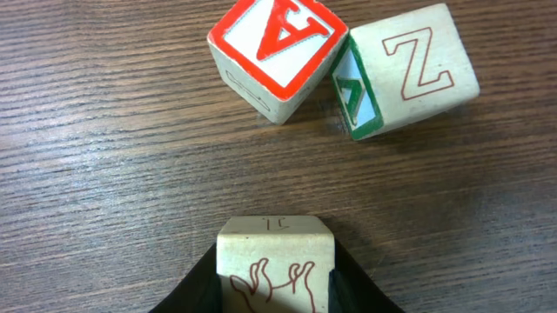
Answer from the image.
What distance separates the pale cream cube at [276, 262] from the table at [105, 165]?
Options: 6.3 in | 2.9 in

2.9 in

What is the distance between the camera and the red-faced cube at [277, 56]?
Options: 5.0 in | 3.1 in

3.1 in

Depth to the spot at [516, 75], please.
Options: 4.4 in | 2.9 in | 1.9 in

4.4 in

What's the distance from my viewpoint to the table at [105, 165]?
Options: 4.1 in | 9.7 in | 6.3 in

4.1 in

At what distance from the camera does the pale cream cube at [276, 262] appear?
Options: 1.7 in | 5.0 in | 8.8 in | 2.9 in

2.9 in

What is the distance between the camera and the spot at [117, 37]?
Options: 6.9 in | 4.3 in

4.3 in

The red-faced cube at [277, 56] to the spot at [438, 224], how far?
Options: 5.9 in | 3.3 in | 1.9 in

3.3 in

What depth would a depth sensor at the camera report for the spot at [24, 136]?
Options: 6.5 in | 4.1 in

4.1 in

